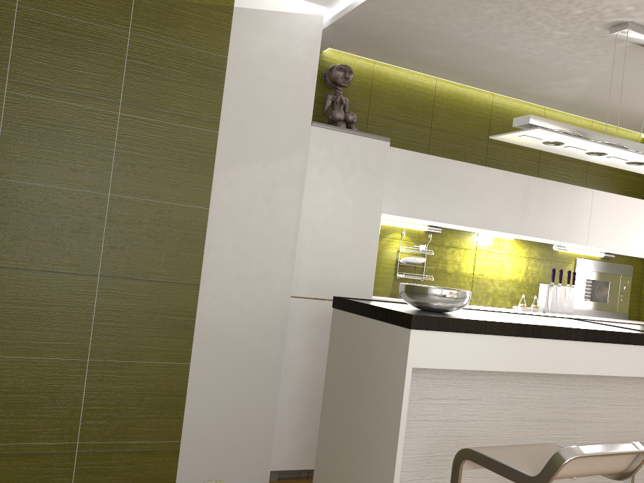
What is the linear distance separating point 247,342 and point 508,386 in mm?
1417

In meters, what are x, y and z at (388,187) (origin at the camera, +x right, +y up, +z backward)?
(0.42, 0.34, -3.97)

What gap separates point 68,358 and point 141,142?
45.1 inches

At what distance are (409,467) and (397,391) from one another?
436 millimetres

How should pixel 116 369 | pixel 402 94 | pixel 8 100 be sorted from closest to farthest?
pixel 8 100 < pixel 116 369 < pixel 402 94

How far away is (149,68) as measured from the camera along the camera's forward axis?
10.4ft

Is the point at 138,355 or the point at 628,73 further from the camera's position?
the point at 628,73

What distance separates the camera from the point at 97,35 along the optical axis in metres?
3.07

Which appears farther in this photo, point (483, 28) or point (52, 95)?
point (483, 28)

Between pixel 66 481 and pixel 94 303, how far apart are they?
89 centimetres

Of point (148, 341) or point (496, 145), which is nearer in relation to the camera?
point (148, 341)

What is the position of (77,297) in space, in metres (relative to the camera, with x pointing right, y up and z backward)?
(-1.22, -0.28, -3.06)

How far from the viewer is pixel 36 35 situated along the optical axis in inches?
116

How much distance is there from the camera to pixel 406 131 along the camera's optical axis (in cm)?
440

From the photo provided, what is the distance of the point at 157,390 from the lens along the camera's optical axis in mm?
3240

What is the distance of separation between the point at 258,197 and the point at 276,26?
963 mm

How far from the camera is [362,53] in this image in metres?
4.07

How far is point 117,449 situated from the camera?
124 inches

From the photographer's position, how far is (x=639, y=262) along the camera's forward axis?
544cm

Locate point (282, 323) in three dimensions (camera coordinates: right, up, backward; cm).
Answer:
(-23, -47, -353)

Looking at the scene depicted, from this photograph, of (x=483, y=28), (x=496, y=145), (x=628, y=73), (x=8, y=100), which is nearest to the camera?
(x=8, y=100)

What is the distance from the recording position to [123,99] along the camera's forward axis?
313 cm

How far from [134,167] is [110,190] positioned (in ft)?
0.54
